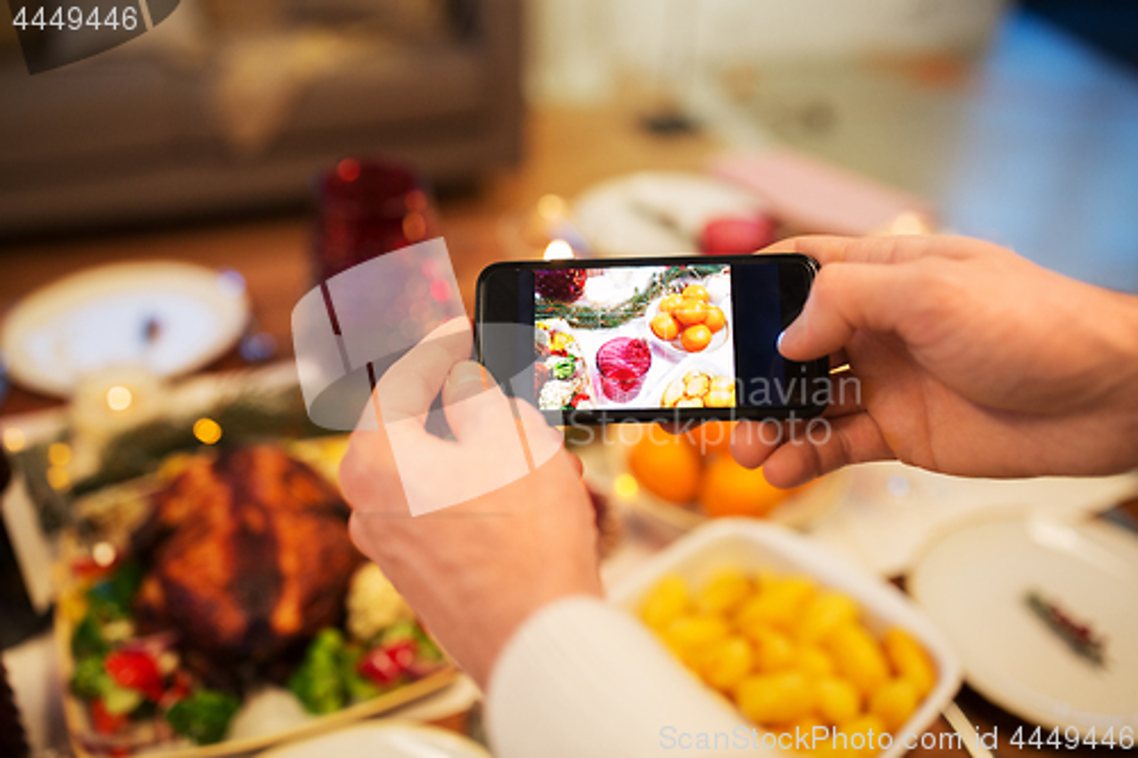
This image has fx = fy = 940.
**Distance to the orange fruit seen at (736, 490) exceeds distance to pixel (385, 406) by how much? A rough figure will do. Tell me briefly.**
About 20cm.

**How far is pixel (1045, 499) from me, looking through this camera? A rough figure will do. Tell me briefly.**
Estimated at 61cm.

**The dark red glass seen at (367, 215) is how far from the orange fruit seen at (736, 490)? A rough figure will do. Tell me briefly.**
~29cm

